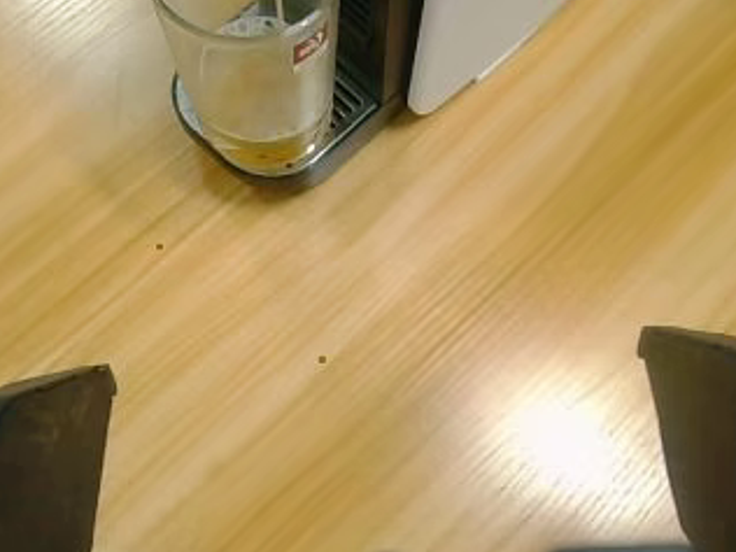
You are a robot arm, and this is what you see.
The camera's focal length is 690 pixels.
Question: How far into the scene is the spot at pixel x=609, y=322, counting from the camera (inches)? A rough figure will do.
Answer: 14 in.

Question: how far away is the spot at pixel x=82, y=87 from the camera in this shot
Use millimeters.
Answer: 380 mm.

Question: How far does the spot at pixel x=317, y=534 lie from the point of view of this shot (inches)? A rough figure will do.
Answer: 12 in.

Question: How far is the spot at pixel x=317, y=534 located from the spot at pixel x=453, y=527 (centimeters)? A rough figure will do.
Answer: 6 cm.

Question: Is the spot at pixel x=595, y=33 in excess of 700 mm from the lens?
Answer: No.

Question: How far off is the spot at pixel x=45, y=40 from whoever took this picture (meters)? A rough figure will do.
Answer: 0.39 m.

